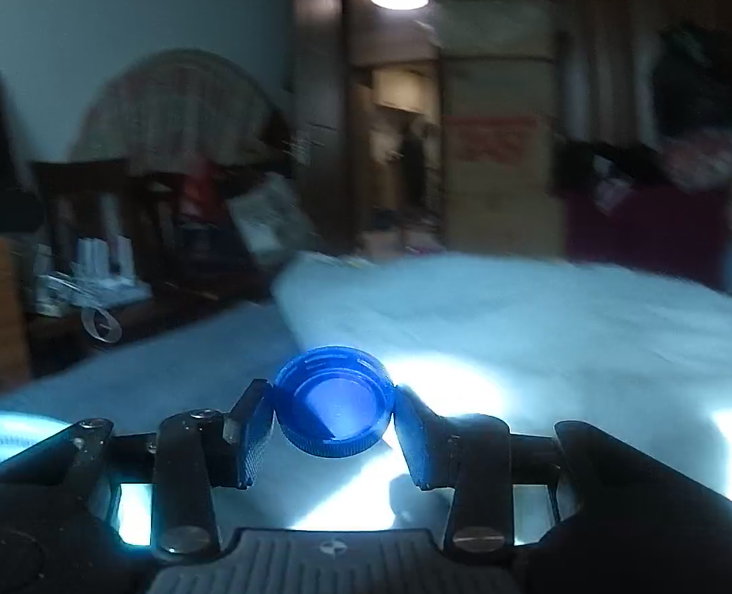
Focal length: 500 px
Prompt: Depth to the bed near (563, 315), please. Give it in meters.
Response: 0.75

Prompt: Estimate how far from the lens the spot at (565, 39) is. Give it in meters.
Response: 1.74

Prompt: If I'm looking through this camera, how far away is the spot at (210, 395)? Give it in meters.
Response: 0.76

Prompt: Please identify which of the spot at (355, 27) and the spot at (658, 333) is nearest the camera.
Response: spot at (658, 333)

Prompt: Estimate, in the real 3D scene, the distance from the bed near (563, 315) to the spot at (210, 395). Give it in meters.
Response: 0.57

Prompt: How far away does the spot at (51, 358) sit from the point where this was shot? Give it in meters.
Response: 1.42

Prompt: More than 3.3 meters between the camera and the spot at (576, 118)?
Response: No.

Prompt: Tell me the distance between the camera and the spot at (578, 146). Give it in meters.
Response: 1.68

